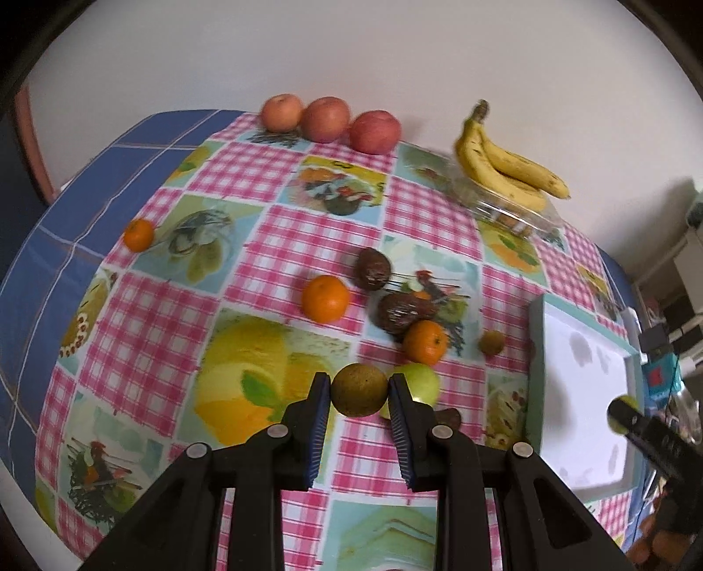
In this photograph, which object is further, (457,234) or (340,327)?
(457,234)

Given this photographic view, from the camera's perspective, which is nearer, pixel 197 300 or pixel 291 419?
pixel 291 419

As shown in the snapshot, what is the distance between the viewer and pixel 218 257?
22.8 centimetres

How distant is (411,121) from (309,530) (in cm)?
54.9

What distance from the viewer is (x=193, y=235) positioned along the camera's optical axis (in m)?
0.23

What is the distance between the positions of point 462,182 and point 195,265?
320mm

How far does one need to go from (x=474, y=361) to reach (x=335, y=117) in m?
0.36

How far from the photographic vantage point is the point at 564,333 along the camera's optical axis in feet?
0.88

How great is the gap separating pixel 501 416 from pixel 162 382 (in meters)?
0.29

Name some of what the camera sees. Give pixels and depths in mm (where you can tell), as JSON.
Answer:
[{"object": "clear plastic box", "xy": [510, 215]}, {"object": "small round brownish-green fruit", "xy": [359, 389], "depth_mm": 107}, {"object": "tray", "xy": [580, 395], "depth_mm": 233}, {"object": "green fruit", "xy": [422, 384], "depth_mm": 176}, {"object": "small brown fruit", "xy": [491, 343], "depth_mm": 227}, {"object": "small orange", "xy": [139, 235], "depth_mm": 194}]

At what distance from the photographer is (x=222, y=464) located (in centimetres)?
6.2

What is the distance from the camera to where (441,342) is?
0.20m

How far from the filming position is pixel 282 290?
0.742 ft

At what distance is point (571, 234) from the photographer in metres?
0.41

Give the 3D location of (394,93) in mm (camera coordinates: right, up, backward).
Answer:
(64, 357, -338)

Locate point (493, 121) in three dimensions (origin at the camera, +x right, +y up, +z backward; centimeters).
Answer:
(23.3, 31.9, -33.1)

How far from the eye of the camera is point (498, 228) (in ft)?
1.10

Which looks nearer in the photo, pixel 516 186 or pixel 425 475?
pixel 425 475
